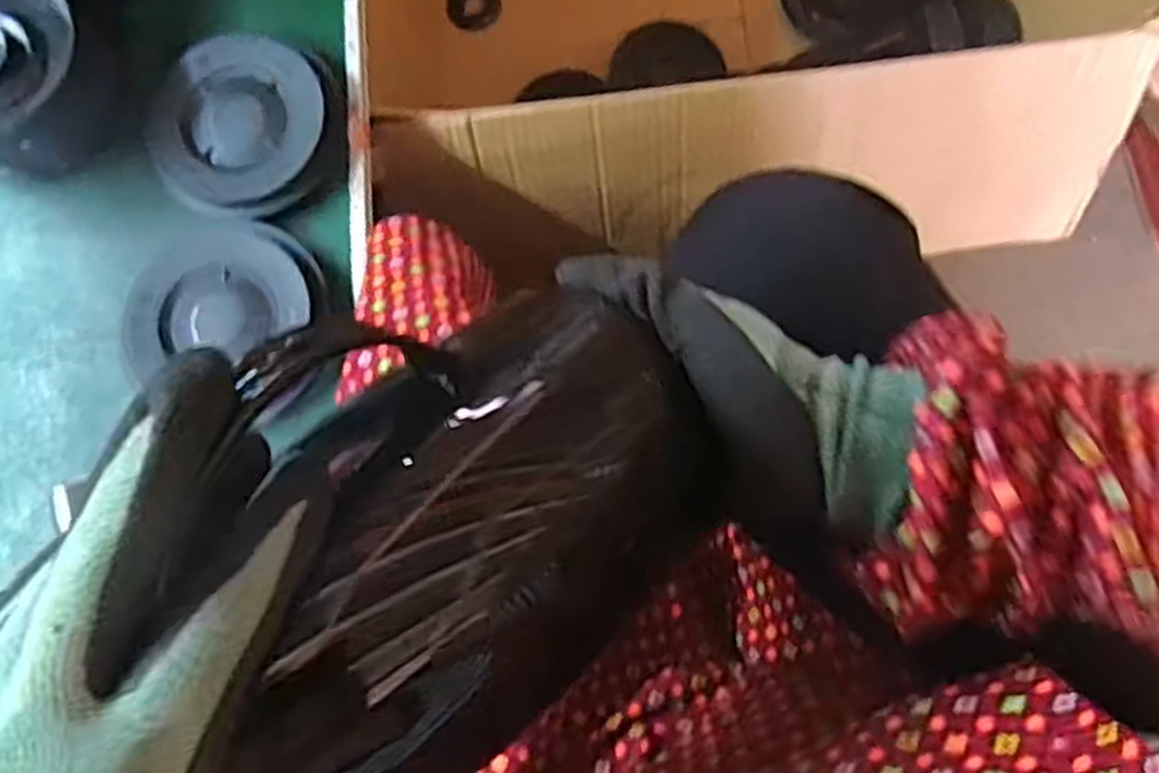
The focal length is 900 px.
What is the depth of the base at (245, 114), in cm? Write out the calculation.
Edges: (145, 125), (344, 125)
True size ≈ 12.4 cm
Size in the image = 344 − 145 = 199 px
Distance from the camera = focal length × true size ÷ size in the image = 900 × 12.4 ÷ 199 = 56.1 cm
